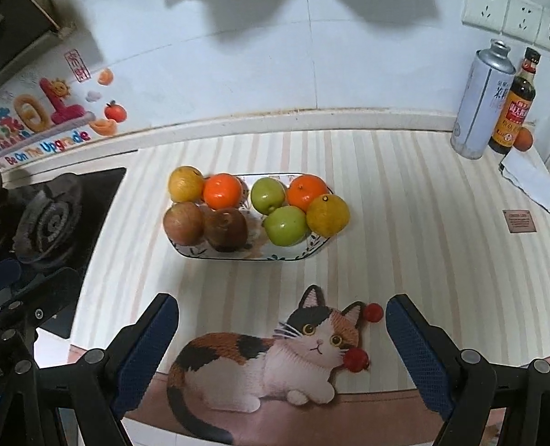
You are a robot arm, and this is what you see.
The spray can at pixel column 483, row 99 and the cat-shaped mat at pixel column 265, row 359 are 536 mm apart.
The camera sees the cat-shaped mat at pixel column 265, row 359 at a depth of 346 mm.
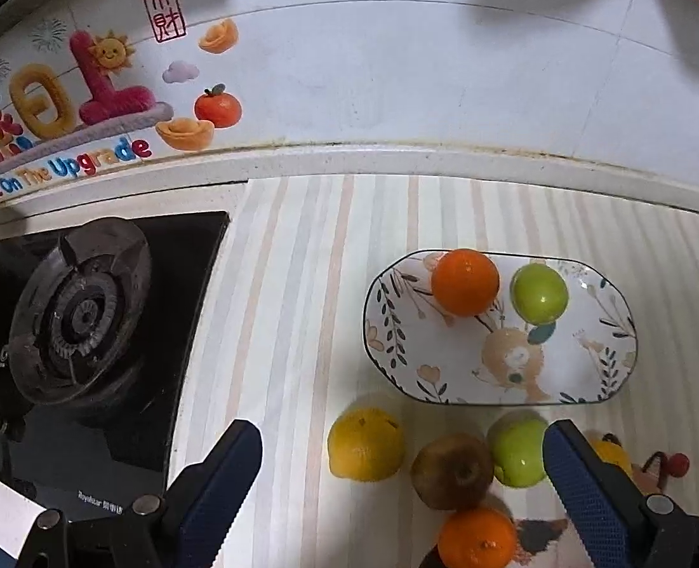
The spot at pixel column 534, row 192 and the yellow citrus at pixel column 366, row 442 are 381 mm apart.
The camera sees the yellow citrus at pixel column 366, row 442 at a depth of 268 mm.
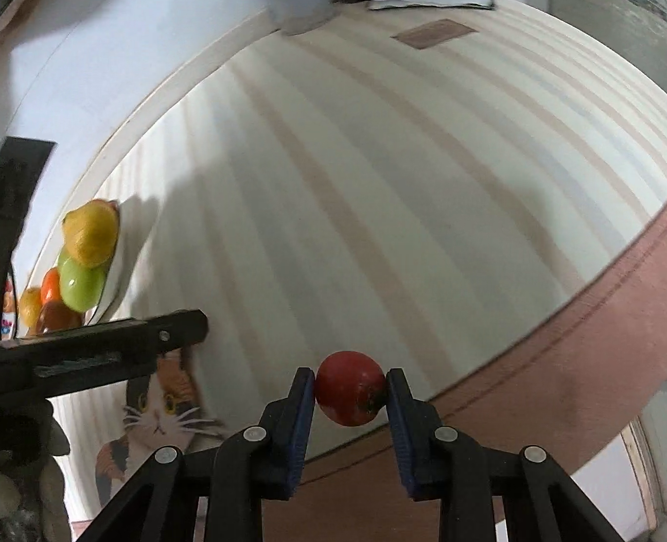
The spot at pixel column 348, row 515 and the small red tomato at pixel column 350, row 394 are 78 mm apart.
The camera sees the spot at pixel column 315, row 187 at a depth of 180 mm.
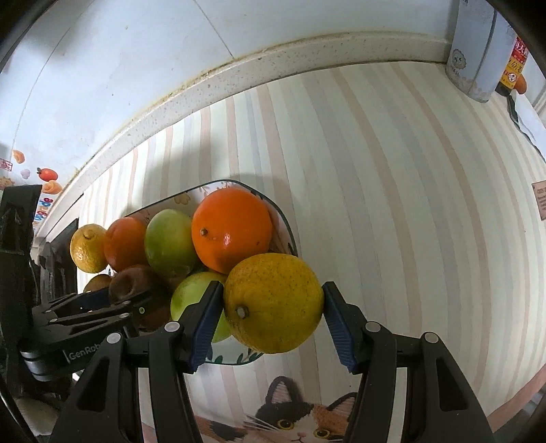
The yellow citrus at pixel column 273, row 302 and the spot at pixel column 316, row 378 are 120 mm apart.
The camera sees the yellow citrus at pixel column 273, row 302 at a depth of 90 mm.
